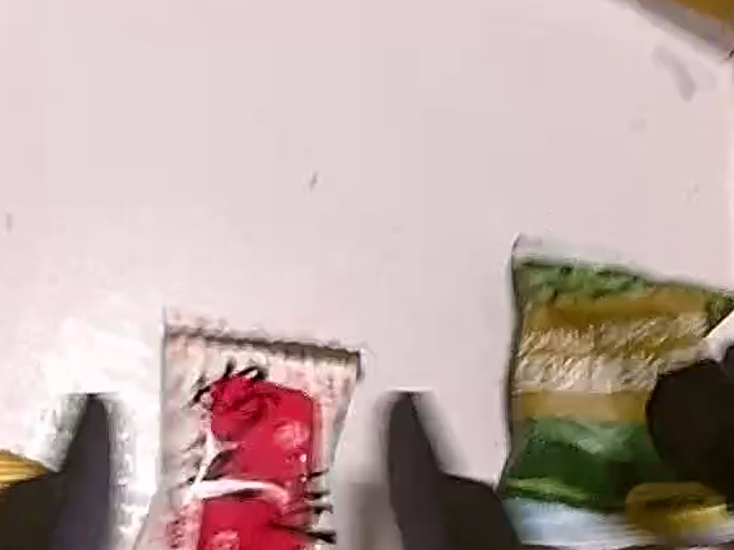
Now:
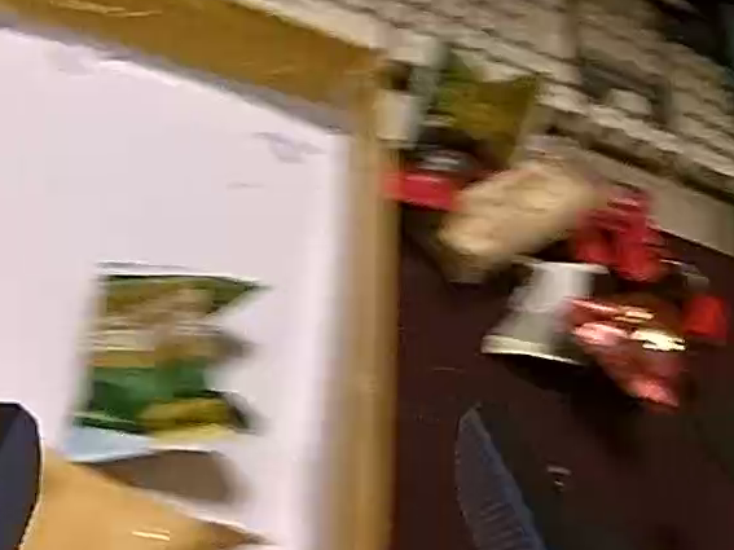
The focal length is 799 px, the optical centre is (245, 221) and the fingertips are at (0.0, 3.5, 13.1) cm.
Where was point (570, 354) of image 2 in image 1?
out of view
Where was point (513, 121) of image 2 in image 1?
out of view
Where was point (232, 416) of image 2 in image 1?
out of view
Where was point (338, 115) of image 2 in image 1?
out of view
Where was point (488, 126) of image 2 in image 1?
out of view
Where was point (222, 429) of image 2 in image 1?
[728, 517]
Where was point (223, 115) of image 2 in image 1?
[615, 30]
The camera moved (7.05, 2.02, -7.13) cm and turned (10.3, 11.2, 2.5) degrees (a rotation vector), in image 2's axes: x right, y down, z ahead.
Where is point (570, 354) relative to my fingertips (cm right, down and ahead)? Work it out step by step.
Match in image 1: out of view, so can't triangulate
Depth: about 25.6 cm
Right of the camera: about 11.2 cm
Down from the camera: about 4.6 cm
From the fingertips = (right, down, depth) - fingertips = (11.2, 4.6, 25.6) - (0.0, 3.5, 13.1) = (11.2, 1.1, 12.5) cm
Between the fingers? no
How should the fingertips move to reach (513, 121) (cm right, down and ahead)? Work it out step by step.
Match in image 1: out of view, so can't triangulate
Depth: about 31.2 cm
Right of the camera: about 11.0 cm
Down from the camera: about -4.1 cm
From the fingertips = (right, down, depth) - fingertips = (11.0, -4.1, 31.2) - (0.0, 3.5, 13.1) = (11.0, -7.6, 18.1) cm
Between the fingers? no
